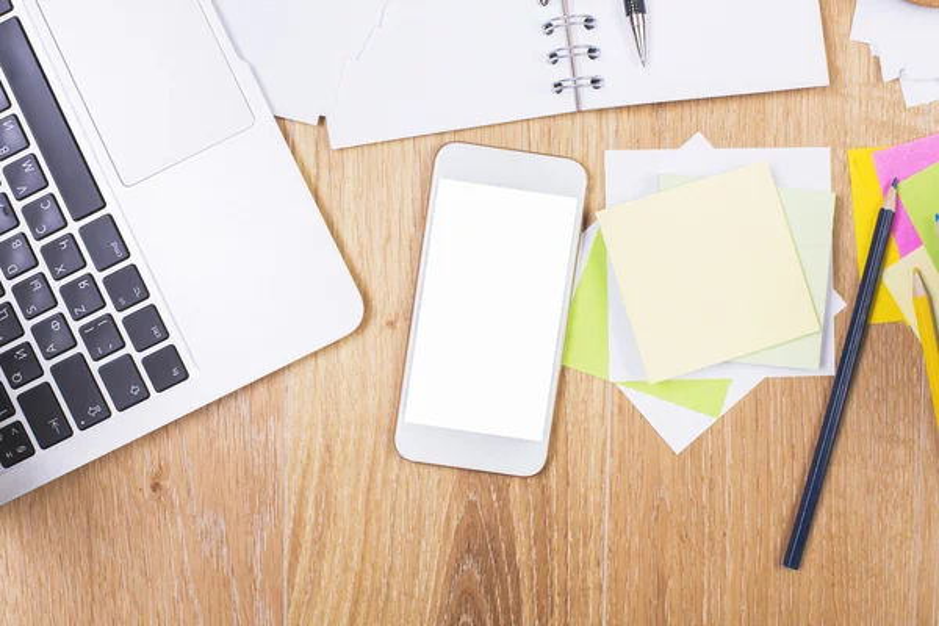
- To pick up the laptop key at x=80, y=392, how wide is it across in centimeters? Digits only.
= 1.4
- To pick up the stack of sticky notes at x=705, y=279, how wide is it across in centimeters? Digits only.
= 11.8
- To pick up the white smartphone at x=492, y=310, how wide is it across in centimeters? Digits only.
= 6.3
